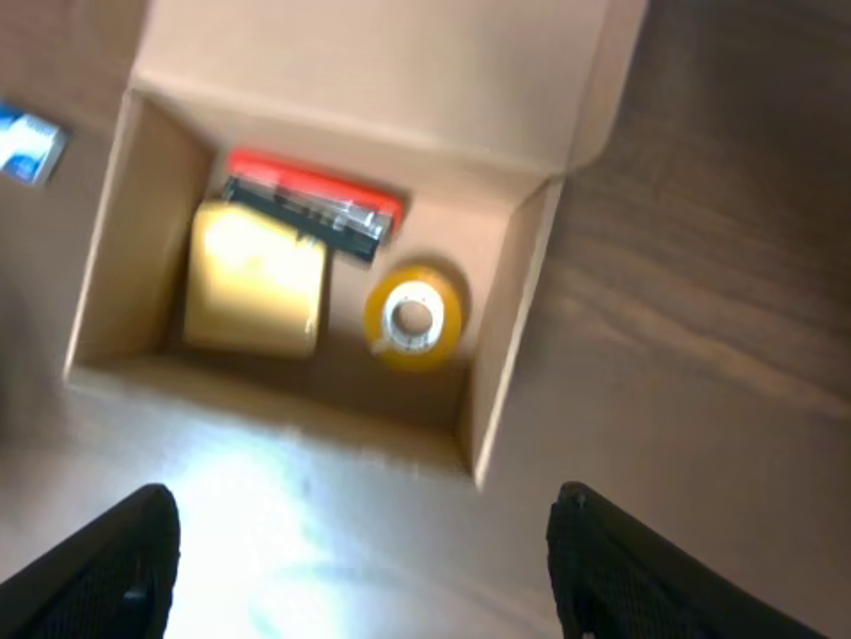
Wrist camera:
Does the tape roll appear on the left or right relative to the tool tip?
right
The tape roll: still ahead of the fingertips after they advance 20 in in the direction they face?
No
